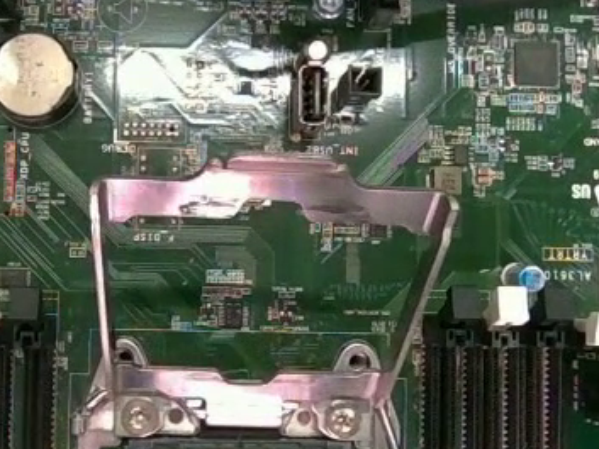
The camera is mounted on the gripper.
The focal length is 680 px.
1. For this image, determine the depth of the spot at (226, 268). Report lengths in millimetres.
approx. 161 mm
2. For this image, determine the depth of the spot at (362, 68). Report lengths in millimetres.
approx. 160 mm
3. For this image, determine the depth of the spot at (311, 365). Report lengths in millimetres.
approx. 162 mm
4. For this image, determine the depth of the spot at (309, 11). Report lengths in millimetres.
approx. 171 mm
5. For this image, determine the depth of the spot at (411, 443). Report lengths in millimetres.
approx. 162 mm
6. For this image, determine the depth of the spot at (78, 165). Report lengths in millimetres.
approx. 157 mm
7. From the camera, how far is the spot at (231, 263) (millimetres)?
approx. 161 mm
